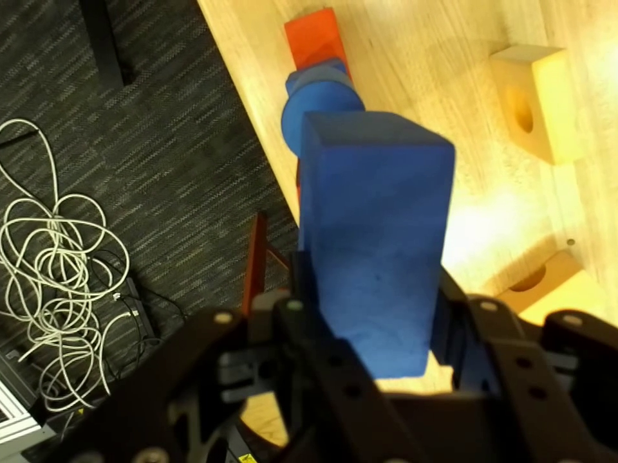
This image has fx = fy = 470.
Prompt: I'd like the distance from the camera to the point at (73, 184). (Unit: millimeters) Tell me briefly.
Response: The point at (73, 184) sits about 1422 mm away.

Prompt: From this vantage point, how far off is the point at (364, 265)? (Unit: millimeters) Tell me briefly.
Response: 148 mm, roughly.

Prompt: More than 780 mm between the camera and the point at (128, 110)?
Response: yes

Prompt: Estimate the real-world distance between the point at (128, 110) and the point at (315, 148). (Unit: millimeters) Tell me briefly.
Response: About 1349 mm.

Prompt: Of the point at (460, 431) and the point at (315, 148), which has the smaller depth? Tell me briefly.
Response: The closer one is the point at (460, 431).

Prompt: What's the depth to the point at (46, 212)? (Unit: millimeters) Tell me briefly.
Response: I'd say 1450 mm.

